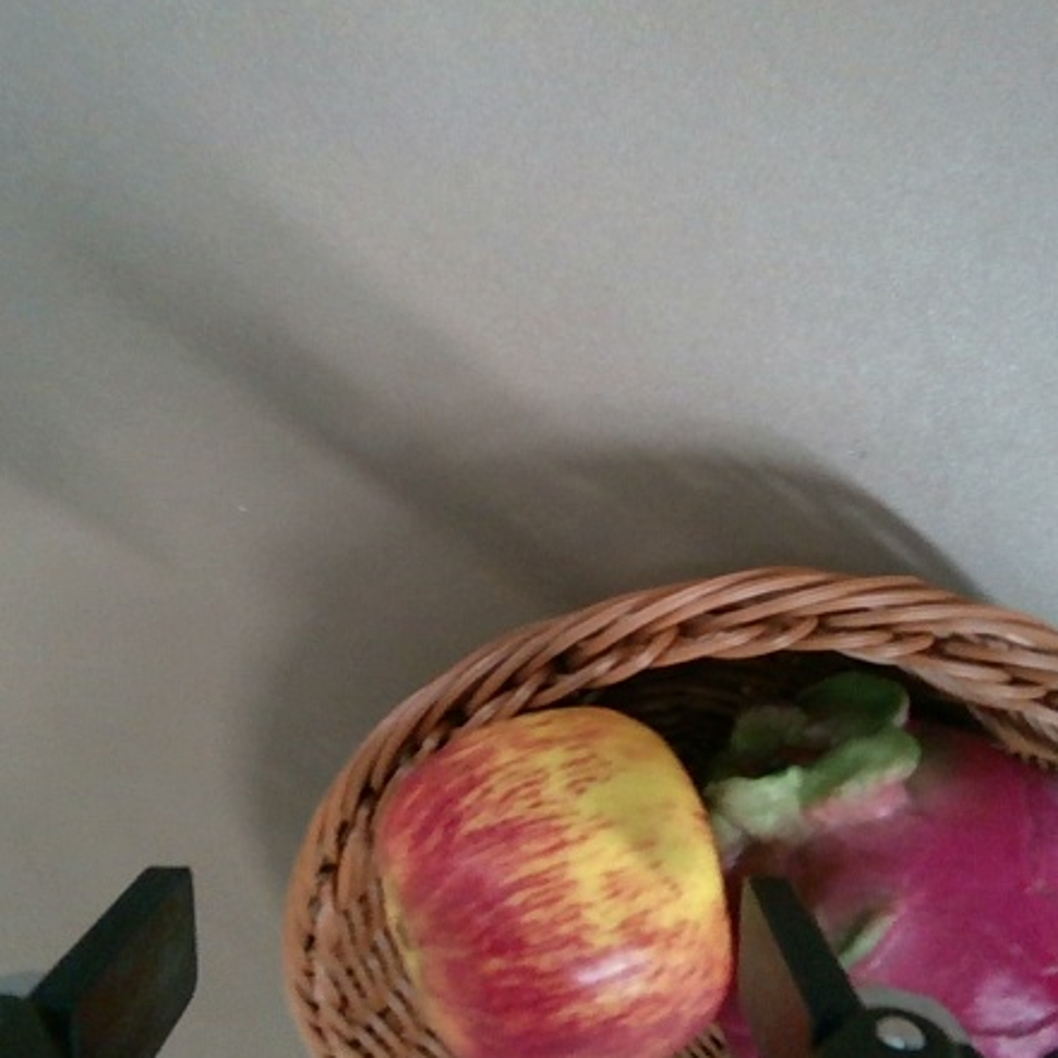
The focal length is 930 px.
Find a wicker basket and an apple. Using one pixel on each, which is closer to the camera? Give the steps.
Wicker basket: pixel (677, 656), depth ≈ 19.6 cm
Apple: pixel (545, 848), depth ≈ 16.4 cm
Comparison: 16.4 < 19.6
Closer: apple
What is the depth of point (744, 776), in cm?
21.4
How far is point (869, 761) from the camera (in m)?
0.195
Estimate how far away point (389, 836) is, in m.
0.180
